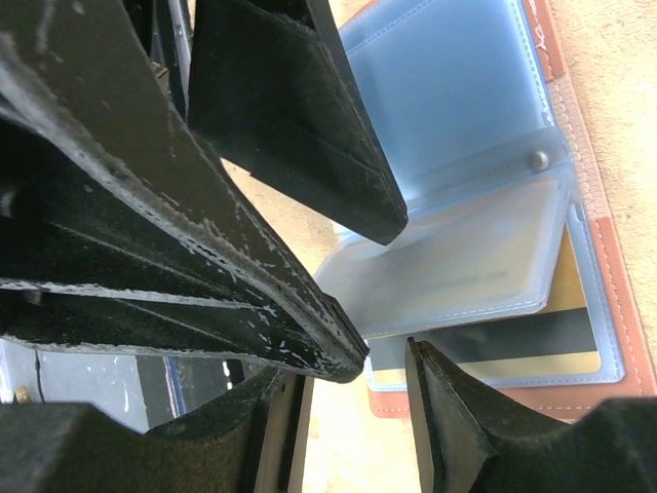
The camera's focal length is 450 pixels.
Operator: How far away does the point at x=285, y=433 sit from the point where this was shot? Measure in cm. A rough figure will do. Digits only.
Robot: 11
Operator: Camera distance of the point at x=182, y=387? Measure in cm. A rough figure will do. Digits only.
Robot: 30
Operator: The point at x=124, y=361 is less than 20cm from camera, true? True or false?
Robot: false
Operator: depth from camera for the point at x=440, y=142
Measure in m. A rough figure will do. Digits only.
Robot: 0.15
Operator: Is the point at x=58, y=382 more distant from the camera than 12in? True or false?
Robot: true
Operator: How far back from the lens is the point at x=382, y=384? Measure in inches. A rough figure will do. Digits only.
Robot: 7
